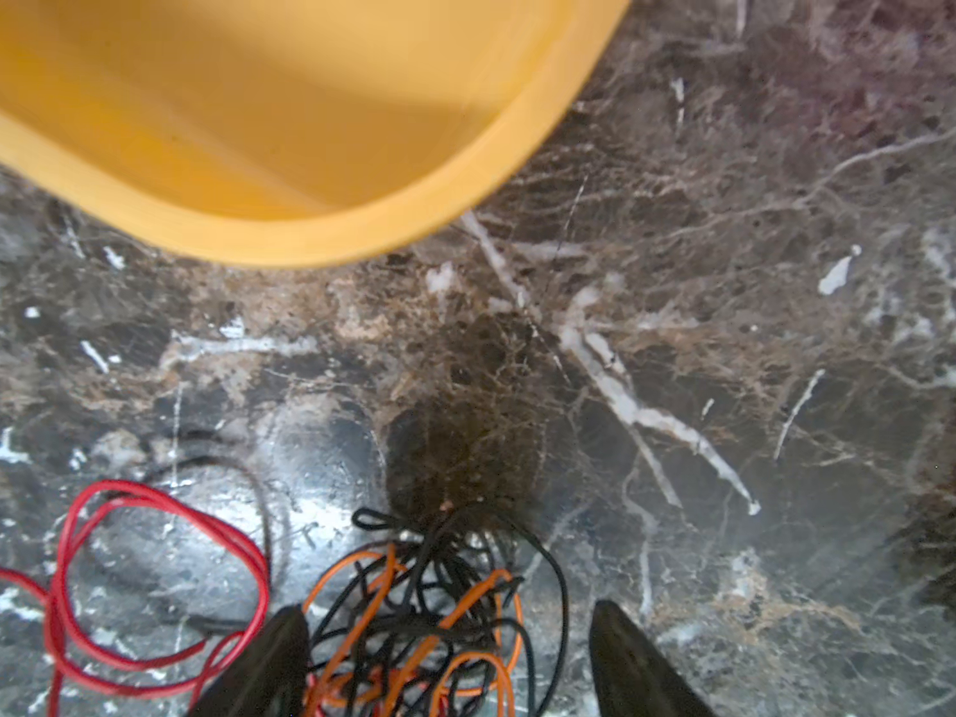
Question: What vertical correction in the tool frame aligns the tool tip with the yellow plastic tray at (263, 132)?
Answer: Up: 3.6in.

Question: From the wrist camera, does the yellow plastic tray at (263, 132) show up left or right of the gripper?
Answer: Left.

